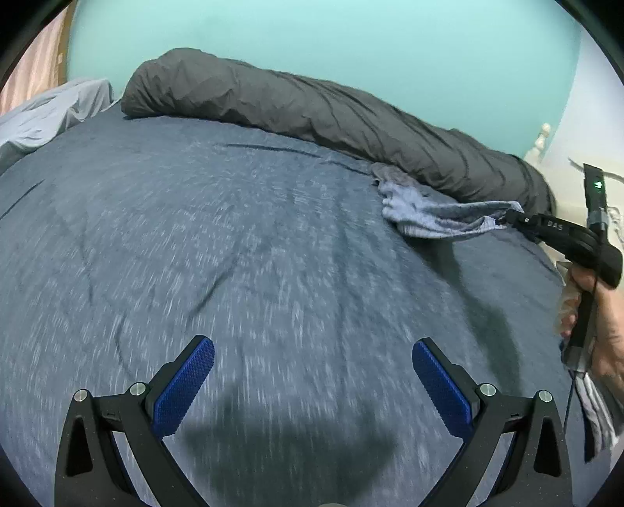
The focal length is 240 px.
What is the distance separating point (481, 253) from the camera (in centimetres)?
49.4

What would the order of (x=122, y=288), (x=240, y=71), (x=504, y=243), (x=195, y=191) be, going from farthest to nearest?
(x=504, y=243) → (x=240, y=71) → (x=195, y=191) → (x=122, y=288)

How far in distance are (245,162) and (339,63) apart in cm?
61.7

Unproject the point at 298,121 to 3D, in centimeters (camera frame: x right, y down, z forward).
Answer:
(-3.6, -38.5, 55.3)

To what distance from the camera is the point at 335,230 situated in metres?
0.364

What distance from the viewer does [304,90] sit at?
55.8 cm

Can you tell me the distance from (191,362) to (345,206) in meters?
0.387

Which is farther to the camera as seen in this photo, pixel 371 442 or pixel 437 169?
pixel 437 169

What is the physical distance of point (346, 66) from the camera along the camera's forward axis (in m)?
0.647

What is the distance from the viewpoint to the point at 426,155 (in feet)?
2.008

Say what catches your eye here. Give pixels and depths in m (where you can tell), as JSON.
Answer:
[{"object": "grey duvet", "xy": [312, 105], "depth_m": 0.552}, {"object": "garment", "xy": [433, 212]}]

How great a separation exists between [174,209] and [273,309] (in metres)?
0.195

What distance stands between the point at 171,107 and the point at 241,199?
478 mm

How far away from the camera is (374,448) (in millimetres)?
162

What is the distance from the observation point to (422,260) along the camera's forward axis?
38.2 cm

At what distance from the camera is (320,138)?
58.3 cm

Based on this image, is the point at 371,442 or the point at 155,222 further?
the point at 155,222

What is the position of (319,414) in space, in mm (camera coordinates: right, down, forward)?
(6, 120, 175)
